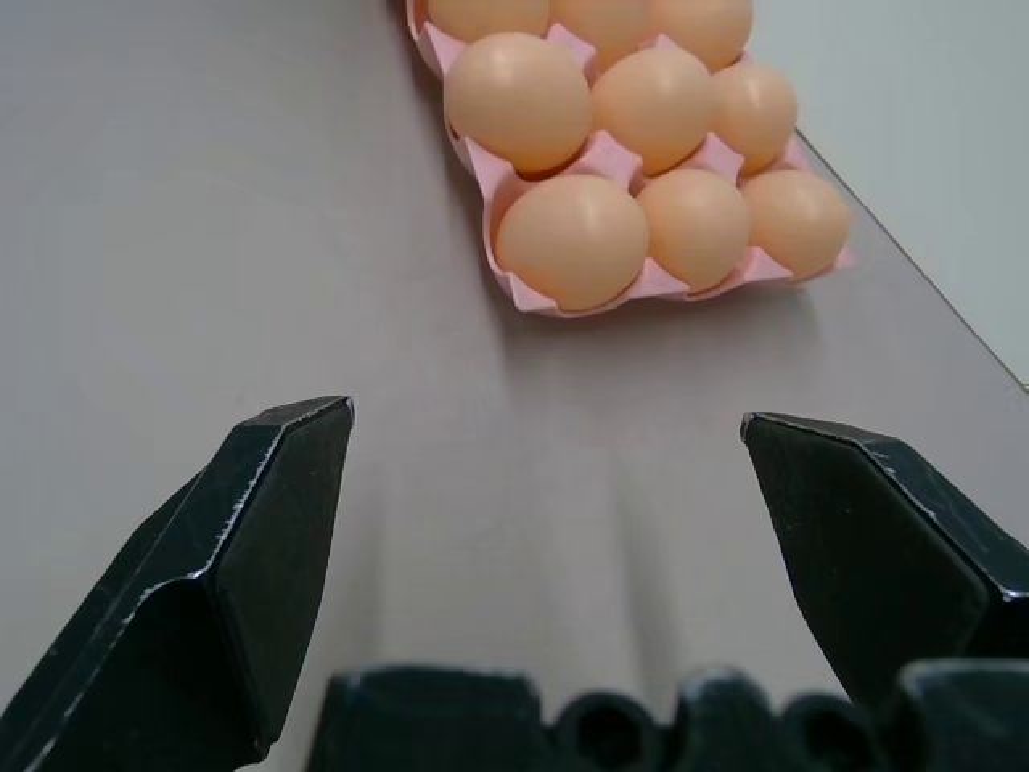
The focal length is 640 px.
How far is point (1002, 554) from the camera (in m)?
0.060
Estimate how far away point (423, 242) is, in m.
0.209
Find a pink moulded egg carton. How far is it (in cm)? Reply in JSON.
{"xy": [605, 160], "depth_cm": 20.0}
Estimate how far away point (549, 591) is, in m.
0.168
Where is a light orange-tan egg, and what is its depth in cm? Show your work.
Location: (798, 213)
Edges: (791, 170), (808, 275)
Apparent size = sqrt((808 - 791)^2 + (275 - 170)^2) = 106 px
Physical size ≈ 3.7 cm
Depth = focal length * physical size / apparent size = 640 * 3.7 / 106 = 22.3 cm
